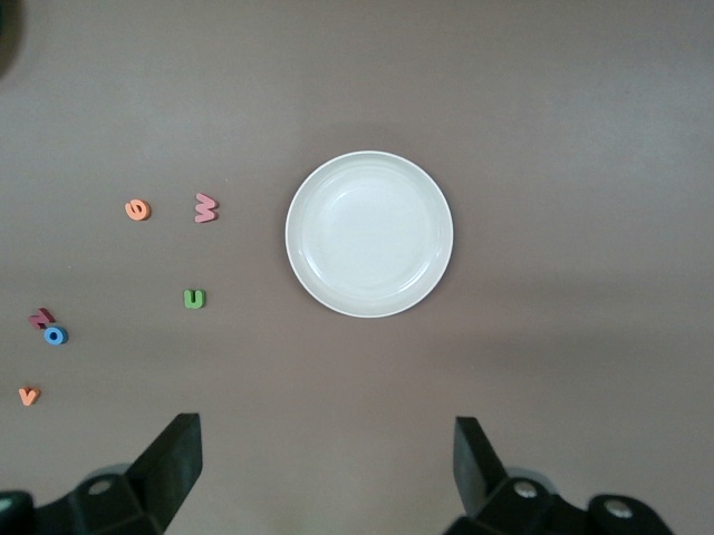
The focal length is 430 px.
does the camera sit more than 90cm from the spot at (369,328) No
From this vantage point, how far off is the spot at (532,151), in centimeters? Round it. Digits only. 51
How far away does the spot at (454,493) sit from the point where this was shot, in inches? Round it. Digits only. 24
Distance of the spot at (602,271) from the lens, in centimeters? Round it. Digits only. 53
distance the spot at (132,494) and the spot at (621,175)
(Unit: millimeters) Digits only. 571
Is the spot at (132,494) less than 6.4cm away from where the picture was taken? No
